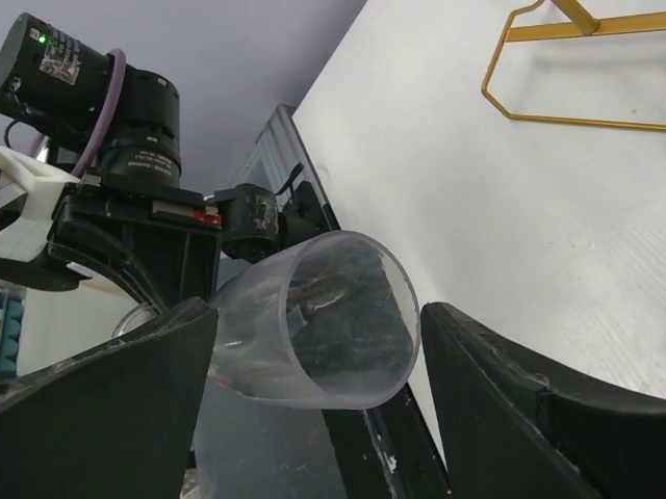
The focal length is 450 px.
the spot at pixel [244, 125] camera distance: 77.4 cm
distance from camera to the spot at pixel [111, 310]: 261.4 cm
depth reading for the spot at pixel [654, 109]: 32.6 cm
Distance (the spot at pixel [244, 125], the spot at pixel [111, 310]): 224.6 cm
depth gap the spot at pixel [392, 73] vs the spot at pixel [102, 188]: 28.7 cm
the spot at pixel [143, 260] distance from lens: 29.0 cm
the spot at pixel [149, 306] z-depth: 29.5 cm
